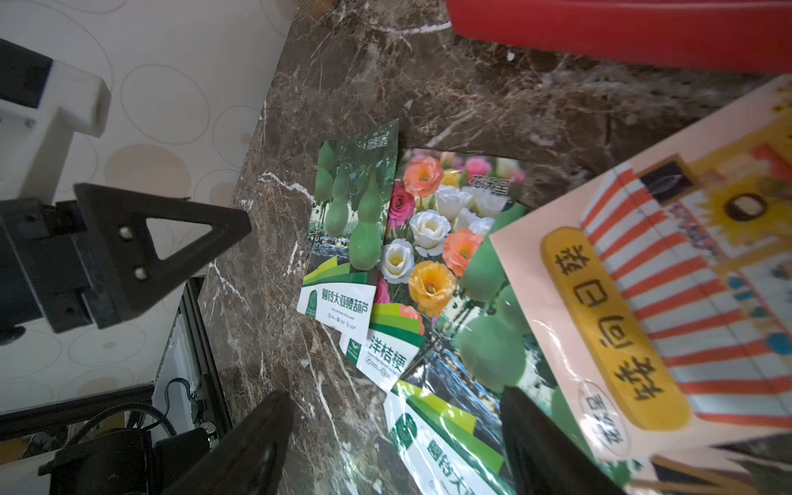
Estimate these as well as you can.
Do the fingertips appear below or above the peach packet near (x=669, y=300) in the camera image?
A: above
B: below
B: below
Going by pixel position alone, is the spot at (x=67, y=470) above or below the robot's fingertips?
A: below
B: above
A: below
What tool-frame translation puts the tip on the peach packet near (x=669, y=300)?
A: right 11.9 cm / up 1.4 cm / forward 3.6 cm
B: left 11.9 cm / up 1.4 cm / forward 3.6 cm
A: right 11.9 cm / up 1.4 cm / forward 3.6 cm
